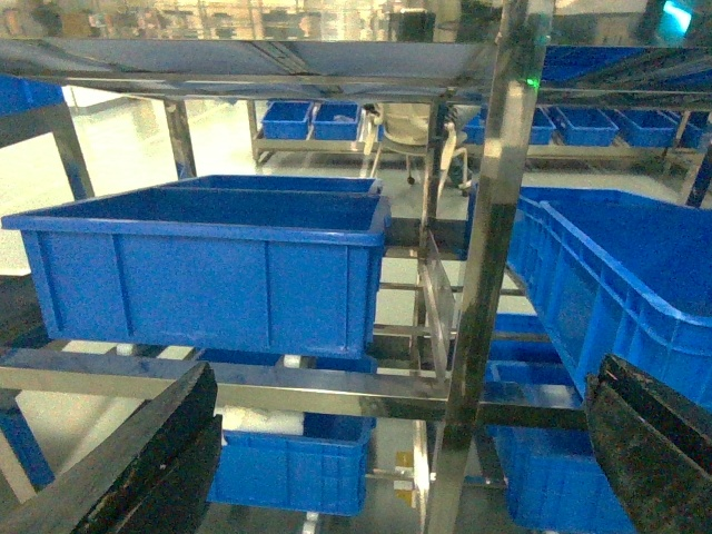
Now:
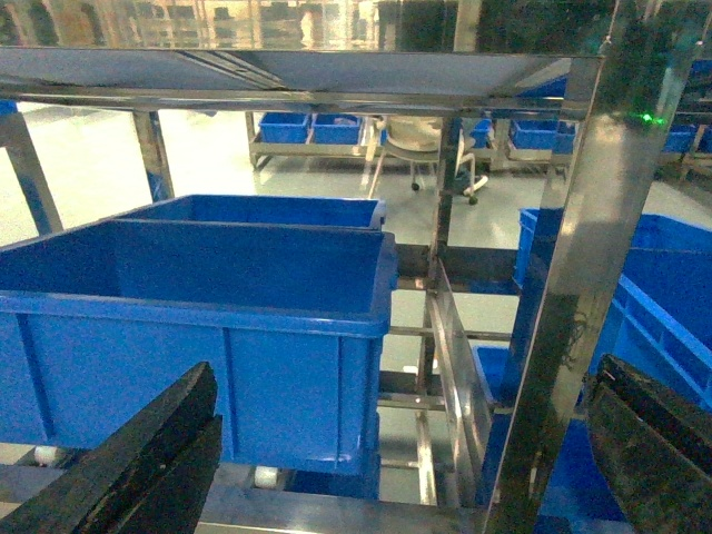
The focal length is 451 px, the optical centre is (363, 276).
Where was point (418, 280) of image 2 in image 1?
[412, 250]
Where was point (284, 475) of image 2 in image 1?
[306, 362]
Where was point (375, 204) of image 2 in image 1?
[372, 181]
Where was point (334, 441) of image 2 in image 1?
[343, 332]
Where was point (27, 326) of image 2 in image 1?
[120, 244]
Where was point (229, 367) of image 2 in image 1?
[267, 273]
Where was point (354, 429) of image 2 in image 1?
[358, 322]
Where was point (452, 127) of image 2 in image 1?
[438, 116]
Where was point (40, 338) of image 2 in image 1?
[128, 255]
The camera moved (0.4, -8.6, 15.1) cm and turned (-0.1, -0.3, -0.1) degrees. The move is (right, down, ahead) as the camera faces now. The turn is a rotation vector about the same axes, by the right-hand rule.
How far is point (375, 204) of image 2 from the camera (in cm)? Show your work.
Same point in image 1: (372, 181)
Lens distortion: small
With the camera's turn undone = (372, 181) rotated by (0.1, 0.3, 0.1) degrees = (375, 180)
Shift in y = 180 - 204 = -24 px
Pixels from centre = 180 - 276 = -96 px
Depth = (focal length * move down - pixels from centre * move ahead) / shift = (451 * (-8.6) - (-96) * 15.1) / (-24) = (-3878.6 - (-1449.6)) / (-24) = -2429 / (-24) = 101.2 cm
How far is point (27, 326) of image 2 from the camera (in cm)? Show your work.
Same point in image 1: (120, 244)
Lens distortion: small
With the camera's turn undone = (120, 244) rotated by (0.1, 0.3, 0.1) degrees = (123, 243)
Shift in x = 123 - 27 = 96 px
Pixels from centre = 123 - 363 = -240 px
Depth = (focal length * move right - pixels from centre * move ahead) / shift = (451 * 0.4 - (-240) * 15.1) / 96 = (180.4 - (-3624)) / 96 = 3804.4 / 96 = 39.6 cm
